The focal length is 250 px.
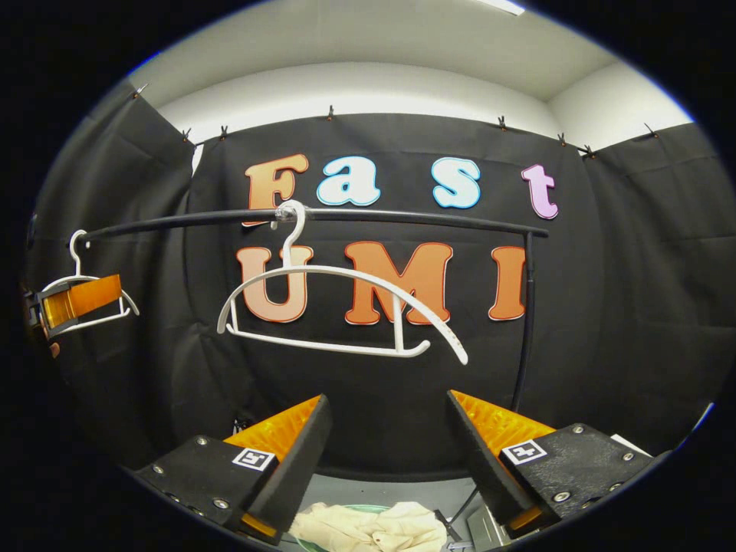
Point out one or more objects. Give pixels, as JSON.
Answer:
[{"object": "cream clothes", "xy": [367, 528]}]

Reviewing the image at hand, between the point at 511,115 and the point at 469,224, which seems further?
the point at 511,115

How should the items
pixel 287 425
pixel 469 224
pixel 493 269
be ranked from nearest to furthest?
pixel 287 425
pixel 469 224
pixel 493 269

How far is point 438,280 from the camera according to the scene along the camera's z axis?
837 mm

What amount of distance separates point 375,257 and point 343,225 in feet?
0.58

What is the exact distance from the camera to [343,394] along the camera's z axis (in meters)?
0.88

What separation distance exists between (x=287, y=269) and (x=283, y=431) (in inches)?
9.50

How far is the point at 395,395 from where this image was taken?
86.7 cm

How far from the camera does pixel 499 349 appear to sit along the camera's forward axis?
83.3cm

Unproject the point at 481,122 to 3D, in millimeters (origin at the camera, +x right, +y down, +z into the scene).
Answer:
(548, -874, 885)

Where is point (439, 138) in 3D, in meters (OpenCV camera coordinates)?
(0.309, -0.701, 0.896)

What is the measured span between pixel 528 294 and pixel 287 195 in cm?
92.0

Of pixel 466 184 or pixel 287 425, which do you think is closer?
pixel 287 425

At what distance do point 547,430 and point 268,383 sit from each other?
1117 millimetres

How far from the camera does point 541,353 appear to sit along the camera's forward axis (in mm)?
814

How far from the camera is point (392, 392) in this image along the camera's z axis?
2.843 ft

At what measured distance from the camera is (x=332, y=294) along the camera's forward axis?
884 mm

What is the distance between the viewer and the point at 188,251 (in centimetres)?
81.8
